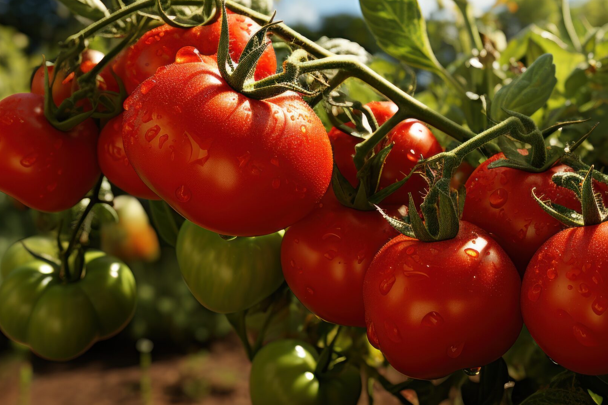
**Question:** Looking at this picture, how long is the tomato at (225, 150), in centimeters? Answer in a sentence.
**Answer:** At full length, the tomato at (225, 150) measures close to 6.8 cm.

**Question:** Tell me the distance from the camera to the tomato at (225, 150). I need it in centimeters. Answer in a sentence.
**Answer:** Along the camera's viewing axis, the tomato at (225, 150) is 22.4 cm out.

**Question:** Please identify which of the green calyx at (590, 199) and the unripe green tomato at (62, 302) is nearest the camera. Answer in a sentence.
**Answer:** In the depth comparison of the green calyx at (590, 199) and the unripe green tomato at (62, 302), the closer one is the green calyx.

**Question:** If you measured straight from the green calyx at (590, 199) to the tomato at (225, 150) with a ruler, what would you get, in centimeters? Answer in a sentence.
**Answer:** Between the green calyx at (590, 199) and the tomato at (225, 150), the distance is 11.4 cm.

